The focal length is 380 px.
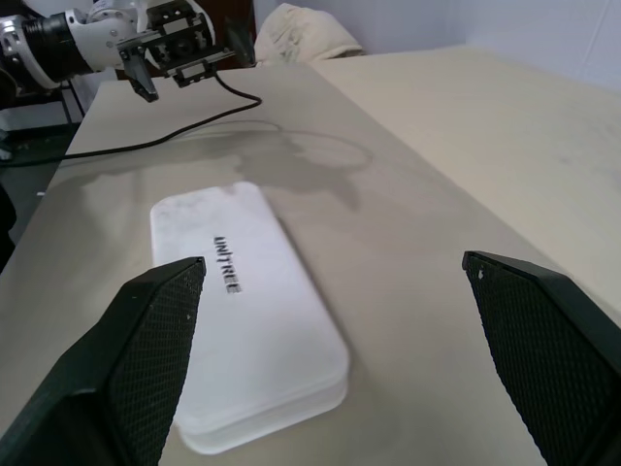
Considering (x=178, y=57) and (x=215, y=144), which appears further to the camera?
(x=215, y=144)

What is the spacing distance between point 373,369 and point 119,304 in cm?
15.5

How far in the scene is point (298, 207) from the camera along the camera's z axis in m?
0.318

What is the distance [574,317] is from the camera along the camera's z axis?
0.213 feet

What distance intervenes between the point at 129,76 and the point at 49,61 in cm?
9.9

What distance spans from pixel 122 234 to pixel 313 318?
0.178m

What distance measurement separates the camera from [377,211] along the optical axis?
1.019ft

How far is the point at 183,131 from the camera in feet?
1.465

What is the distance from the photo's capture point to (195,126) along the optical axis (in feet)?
1.491

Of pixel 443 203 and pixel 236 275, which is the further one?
pixel 443 203

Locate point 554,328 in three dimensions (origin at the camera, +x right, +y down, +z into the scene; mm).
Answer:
(45, 17, 67)

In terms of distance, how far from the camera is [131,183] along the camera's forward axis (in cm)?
35.8

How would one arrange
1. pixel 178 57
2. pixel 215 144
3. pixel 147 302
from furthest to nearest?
pixel 215 144
pixel 178 57
pixel 147 302

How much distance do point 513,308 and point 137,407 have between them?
7.5 cm

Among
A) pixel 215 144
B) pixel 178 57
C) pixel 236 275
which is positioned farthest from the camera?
pixel 215 144

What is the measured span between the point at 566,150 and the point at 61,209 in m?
0.492

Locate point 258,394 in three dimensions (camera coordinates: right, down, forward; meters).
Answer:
(-0.021, 0.074, 0.173)

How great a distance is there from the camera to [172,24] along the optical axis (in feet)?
0.984

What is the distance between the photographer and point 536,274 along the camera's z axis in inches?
3.05

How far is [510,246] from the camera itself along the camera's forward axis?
274 millimetres

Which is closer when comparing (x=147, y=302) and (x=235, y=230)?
(x=147, y=302)

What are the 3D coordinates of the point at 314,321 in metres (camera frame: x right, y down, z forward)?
(0.005, 0.048, 0.206)

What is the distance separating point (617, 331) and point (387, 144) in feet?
1.215
